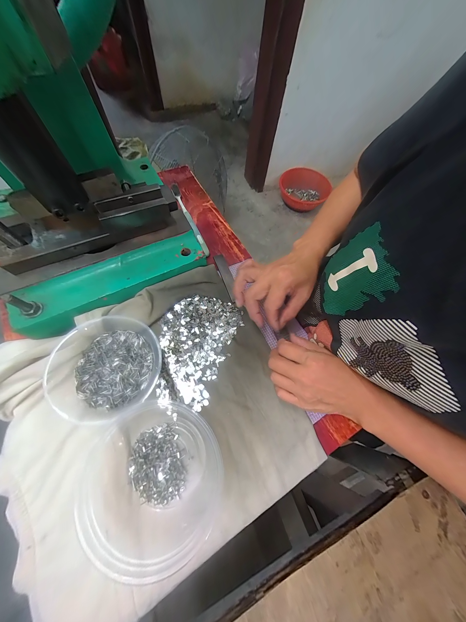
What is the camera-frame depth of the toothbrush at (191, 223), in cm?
38.9
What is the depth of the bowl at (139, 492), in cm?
21.0
